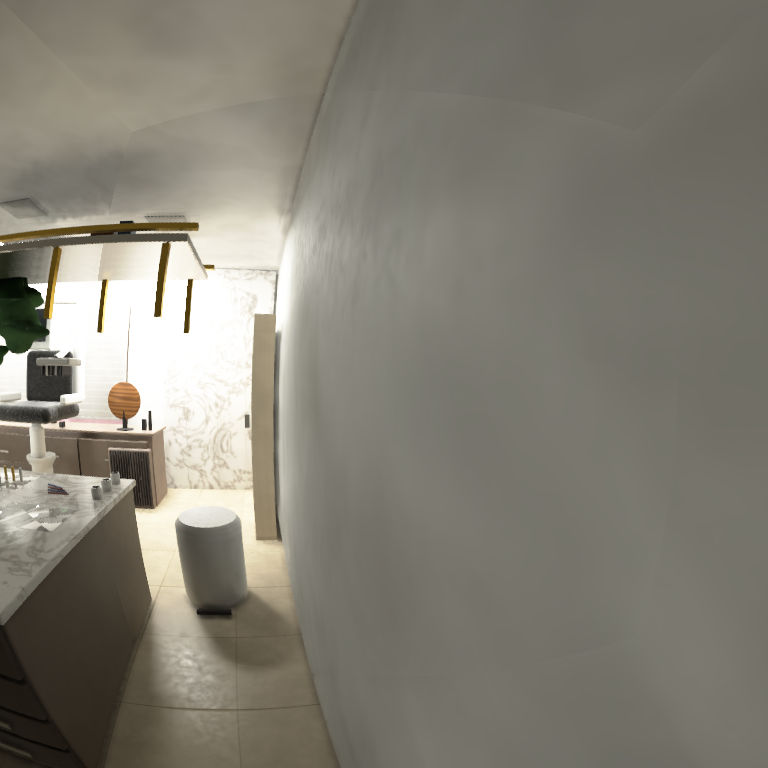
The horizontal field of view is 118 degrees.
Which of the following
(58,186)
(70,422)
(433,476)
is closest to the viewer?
(433,476)

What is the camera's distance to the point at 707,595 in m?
0.099

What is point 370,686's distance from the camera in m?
0.551

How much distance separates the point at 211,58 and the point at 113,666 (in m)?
2.887

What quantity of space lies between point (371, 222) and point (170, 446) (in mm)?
4797

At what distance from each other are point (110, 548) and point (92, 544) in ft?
0.767

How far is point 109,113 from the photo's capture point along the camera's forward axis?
1.277m

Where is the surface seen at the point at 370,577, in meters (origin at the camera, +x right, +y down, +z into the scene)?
(-0.022, 0.317, 0.556)

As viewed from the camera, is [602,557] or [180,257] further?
[180,257]

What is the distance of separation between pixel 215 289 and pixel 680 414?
5.101 metres

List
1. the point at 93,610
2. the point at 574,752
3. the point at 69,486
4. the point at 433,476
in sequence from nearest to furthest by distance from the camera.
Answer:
1. the point at 574,752
2. the point at 433,476
3. the point at 93,610
4. the point at 69,486

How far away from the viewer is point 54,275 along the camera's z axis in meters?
1.700

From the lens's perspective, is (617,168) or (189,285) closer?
(617,168)

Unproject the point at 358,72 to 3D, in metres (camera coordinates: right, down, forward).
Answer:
(-0.070, -0.849, 0.768)

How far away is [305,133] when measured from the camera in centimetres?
183.1

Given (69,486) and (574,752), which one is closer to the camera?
(574,752)

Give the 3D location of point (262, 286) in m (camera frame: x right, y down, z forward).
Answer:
(-1.619, -1.299, 4.679)

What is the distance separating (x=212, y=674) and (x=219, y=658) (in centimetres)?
14.1

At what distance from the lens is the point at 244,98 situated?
144.5 centimetres

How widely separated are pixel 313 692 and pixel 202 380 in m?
3.998

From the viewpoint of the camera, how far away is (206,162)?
6.655ft

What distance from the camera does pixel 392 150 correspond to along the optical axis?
49.6cm

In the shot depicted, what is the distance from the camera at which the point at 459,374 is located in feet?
1.050
